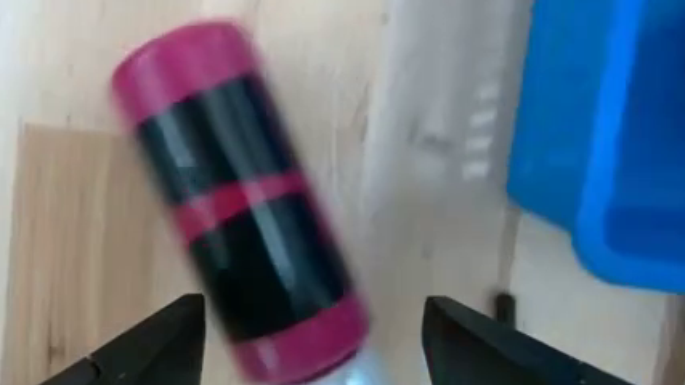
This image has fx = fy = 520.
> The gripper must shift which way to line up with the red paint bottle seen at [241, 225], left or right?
For the red paint bottle seen at [241, 225], it's left.
